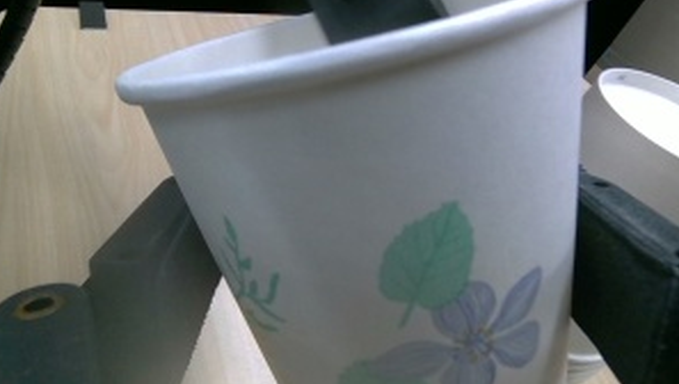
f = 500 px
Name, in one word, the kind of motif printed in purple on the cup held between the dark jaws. Flower
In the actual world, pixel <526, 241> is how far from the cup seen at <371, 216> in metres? The Euclidean distance from pixel <526, 241> to the cup seen at <371, 216> measures 0.022 m.
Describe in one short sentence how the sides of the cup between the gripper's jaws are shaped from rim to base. The sides taper inward from a wide rim towards a narrower base.
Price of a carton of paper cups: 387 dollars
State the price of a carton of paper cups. 387 dollars
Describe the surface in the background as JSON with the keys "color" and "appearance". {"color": "light tan", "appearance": "wood grain"}
